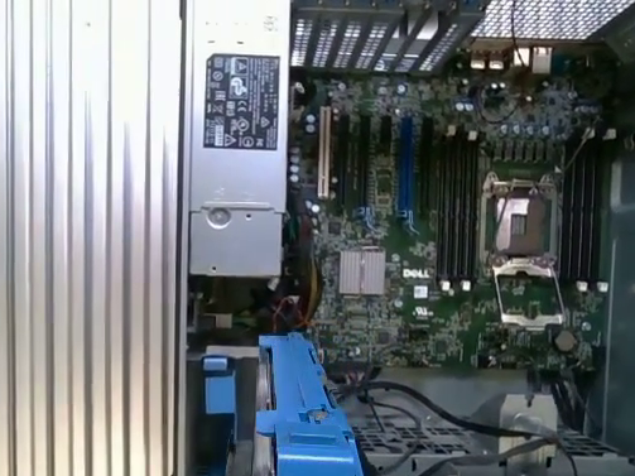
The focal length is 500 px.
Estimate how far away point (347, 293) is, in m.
0.48
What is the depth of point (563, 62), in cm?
47.1
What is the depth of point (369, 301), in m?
0.49
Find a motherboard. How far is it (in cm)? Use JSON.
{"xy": [451, 195], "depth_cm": 47.9}
